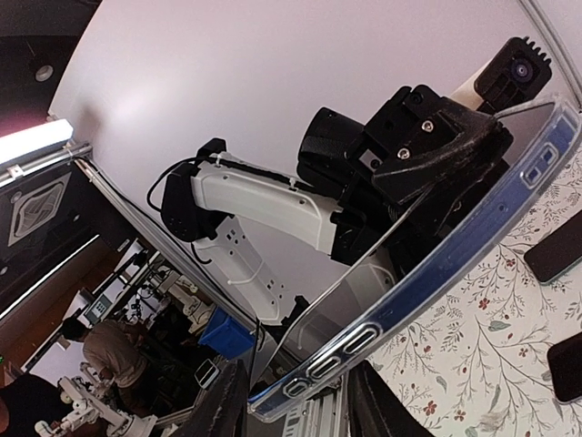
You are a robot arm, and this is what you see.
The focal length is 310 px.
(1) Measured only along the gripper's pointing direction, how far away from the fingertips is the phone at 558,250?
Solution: ~19.2 centimeters
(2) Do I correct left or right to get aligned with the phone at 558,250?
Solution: right
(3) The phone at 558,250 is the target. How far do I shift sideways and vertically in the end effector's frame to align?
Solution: 35.2 centimeters right, then 8.2 centimeters down
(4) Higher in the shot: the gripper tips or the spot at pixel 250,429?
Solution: the gripper tips
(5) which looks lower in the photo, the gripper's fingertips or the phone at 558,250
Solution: the gripper's fingertips
